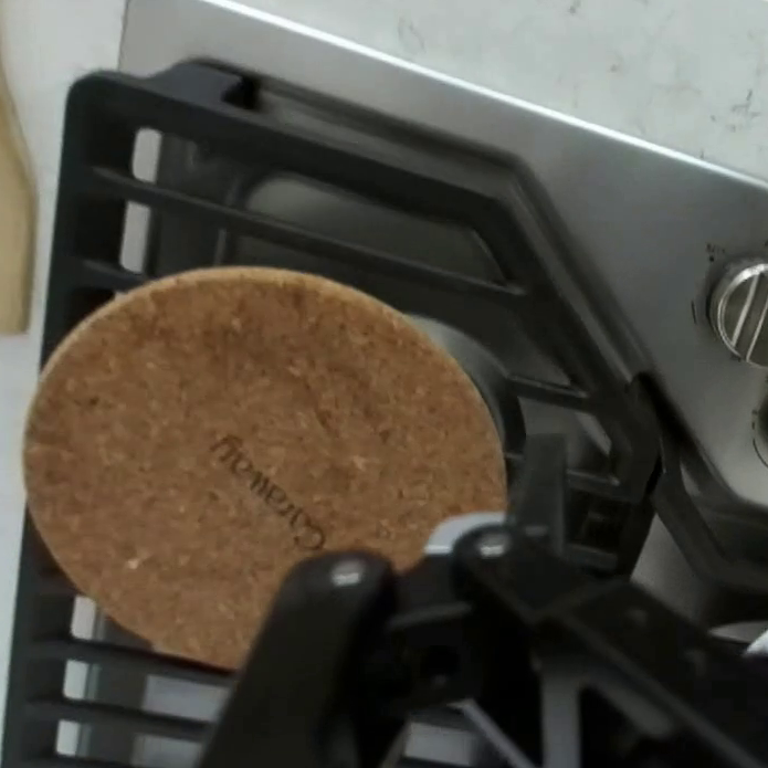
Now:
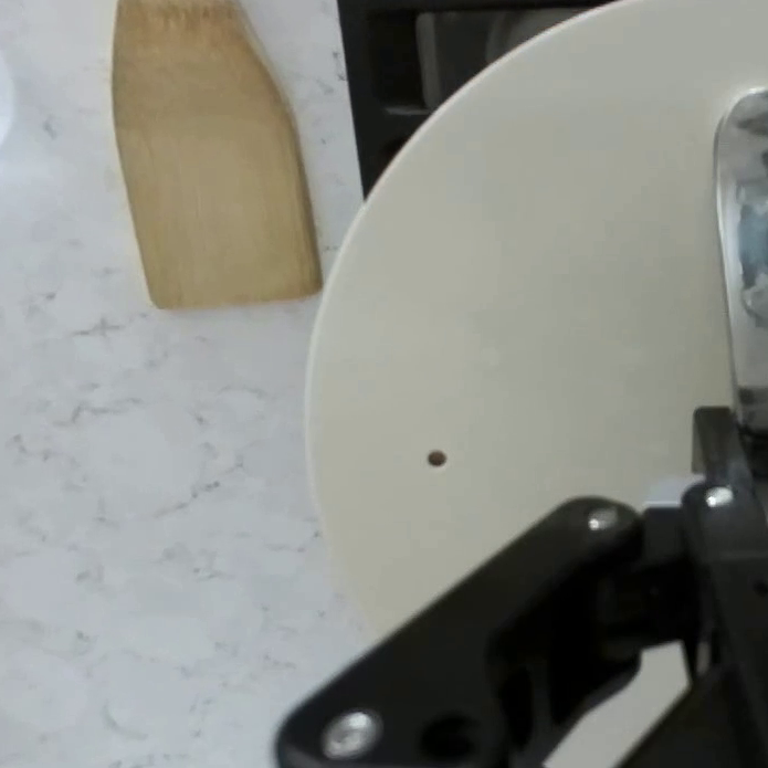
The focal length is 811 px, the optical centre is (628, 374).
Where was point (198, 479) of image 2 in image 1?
out of view
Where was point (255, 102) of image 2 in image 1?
[2, 179]
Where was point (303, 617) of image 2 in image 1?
out of view
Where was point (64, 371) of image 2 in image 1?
out of view
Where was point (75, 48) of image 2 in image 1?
out of view
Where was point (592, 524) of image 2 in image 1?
on the gripper
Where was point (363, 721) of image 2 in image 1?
on the gripper
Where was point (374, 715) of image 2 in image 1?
on the gripper
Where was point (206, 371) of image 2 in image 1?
out of view
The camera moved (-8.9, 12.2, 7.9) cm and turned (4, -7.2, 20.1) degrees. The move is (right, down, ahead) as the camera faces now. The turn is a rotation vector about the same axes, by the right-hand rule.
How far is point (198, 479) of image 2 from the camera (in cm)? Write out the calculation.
Same point in image 1: out of view, so can't triangulate
Depth ≈ 31.5 cm
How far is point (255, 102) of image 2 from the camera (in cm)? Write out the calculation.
Same point in image 1: (2, 179)
Lens distortion: small
Without the rotation = (2, 179) rotated by (-4, 7.2, -20.1) degrees = (136, 440)
Shift in y = 440 - 102 = 338 px
Pixels from centre = 440 - 374 = 66 px
Depth = (focal length * move down - pixels from centre * move ahead) / shift = (811 * 12.2 - 66 * 7.9) / 338 = (9894.2 - 521.4) / 338 = 9372.8 / 338 = 27.7 cm
